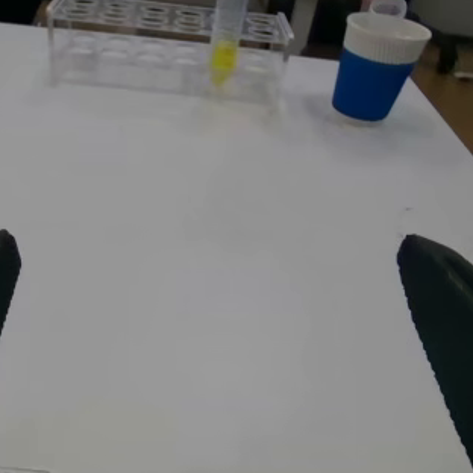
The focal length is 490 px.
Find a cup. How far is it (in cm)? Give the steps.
Position in the image: (385, 38)
Edge pixels: (339, 61), (408, 74)
Span in the image = √((408 − 339)² + (74 − 61)²) = 70 px
Actual span ≈ 6.5 cm
Depth = focal length × actual span ÷ span in the image = 490 × 6.5 ÷ 70 = 45.5 cm
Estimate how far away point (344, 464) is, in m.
0.24
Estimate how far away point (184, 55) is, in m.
0.54
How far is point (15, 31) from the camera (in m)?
0.62
